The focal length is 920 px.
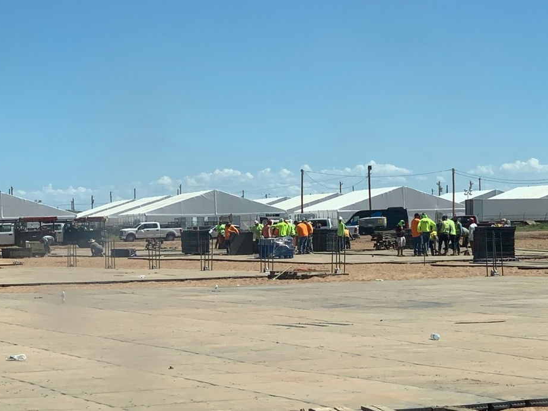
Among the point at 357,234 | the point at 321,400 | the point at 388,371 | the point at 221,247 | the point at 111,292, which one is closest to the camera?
the point at 321,400

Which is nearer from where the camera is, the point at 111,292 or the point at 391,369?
the point at 391,369

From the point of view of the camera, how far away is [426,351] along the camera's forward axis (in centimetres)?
1143

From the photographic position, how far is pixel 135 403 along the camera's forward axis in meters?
8.38

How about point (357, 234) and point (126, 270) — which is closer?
point (126, 270)

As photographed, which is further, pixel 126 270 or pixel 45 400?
pixel 126 270

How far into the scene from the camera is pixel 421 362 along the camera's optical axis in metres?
10.6

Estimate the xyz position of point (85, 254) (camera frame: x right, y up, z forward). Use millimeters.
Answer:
(-9639, -2490, 47382)

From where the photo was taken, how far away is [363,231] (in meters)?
67.6

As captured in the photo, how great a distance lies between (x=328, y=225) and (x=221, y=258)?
29.2m

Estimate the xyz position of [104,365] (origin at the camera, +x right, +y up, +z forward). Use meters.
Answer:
(-1.93, -1.82, 10.54)

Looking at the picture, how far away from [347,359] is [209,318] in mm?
4817

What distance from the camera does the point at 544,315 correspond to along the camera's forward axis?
15094 millimetres

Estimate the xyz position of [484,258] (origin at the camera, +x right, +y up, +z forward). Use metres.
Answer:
(6.94, -1.76, 30.44)

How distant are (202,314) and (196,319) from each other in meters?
0.74

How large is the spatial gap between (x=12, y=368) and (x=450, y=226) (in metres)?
28.5

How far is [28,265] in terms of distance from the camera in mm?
35411

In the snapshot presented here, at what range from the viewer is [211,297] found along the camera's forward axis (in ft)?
64.2

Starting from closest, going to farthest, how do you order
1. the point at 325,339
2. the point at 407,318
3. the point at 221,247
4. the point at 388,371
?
the point at 388,371 → the point at 325,339 → the point at 407,318 → the point at 221,247

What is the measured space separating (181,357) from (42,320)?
4.93 m

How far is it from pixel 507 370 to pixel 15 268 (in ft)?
86.4

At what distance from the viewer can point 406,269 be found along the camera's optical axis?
29.1m

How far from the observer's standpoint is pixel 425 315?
15560mm
